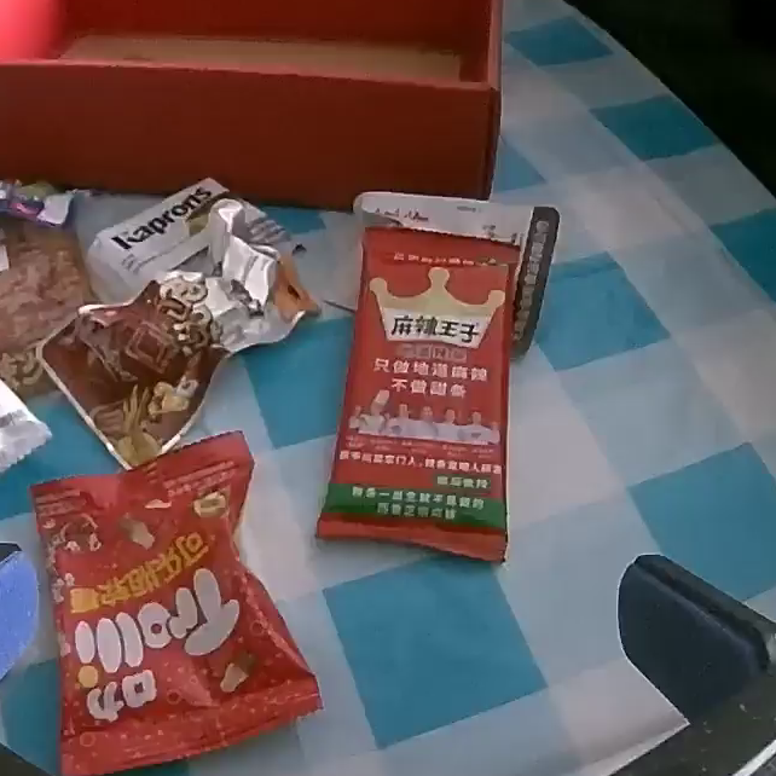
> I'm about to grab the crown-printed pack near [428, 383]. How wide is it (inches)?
Something like 2.2in.
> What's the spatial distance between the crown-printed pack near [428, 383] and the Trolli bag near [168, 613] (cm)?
Looks like 12.1cm.
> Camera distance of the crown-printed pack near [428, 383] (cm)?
Estimated at 31.9cm.
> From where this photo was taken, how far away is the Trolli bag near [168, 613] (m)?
0.266m.
